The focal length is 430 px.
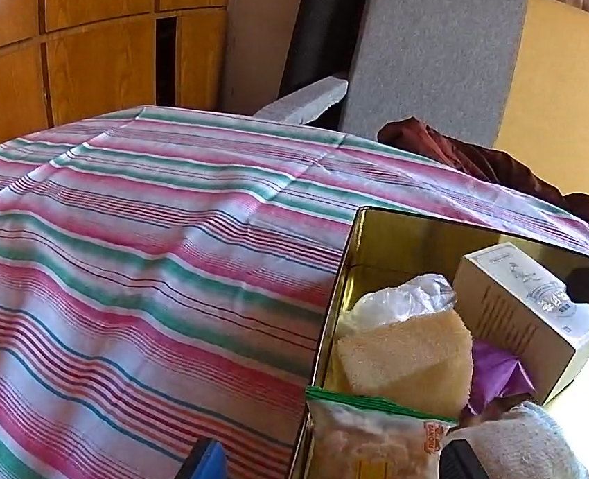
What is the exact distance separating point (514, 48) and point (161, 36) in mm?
865

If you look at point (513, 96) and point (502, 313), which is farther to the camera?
point (513, 96)

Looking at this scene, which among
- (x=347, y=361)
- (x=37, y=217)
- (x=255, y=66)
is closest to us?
(x=347, y=361)

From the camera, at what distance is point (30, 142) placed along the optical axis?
22.41 inches

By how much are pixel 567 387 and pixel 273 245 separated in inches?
9.47

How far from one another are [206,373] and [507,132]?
36.20 inches

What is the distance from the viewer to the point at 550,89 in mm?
820

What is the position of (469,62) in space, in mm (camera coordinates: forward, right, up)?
(880, 389, 434)

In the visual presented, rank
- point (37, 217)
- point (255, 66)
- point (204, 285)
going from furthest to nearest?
point (255, 66) > point (37, 217) > point (204, 285)

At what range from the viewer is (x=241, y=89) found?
1380mm

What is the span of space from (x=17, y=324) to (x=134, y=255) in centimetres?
10.8

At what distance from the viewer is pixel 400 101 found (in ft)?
3.173

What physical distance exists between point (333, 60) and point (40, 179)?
817 mm

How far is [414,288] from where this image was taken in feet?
0.769

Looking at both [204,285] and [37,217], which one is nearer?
[204,285]

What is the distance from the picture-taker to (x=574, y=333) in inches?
7.69

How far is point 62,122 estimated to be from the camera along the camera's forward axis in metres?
0.790

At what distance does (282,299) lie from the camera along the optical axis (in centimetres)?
28.3

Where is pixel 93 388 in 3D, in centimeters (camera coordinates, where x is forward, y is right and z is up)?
(20.5, -11.3, -7.6)

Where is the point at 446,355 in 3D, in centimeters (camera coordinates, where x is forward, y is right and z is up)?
(16.9, 6.5, -4.9)

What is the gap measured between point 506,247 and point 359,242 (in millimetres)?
104

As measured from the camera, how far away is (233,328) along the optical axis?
25.7 cm

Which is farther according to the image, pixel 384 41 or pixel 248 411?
pixel 384 41
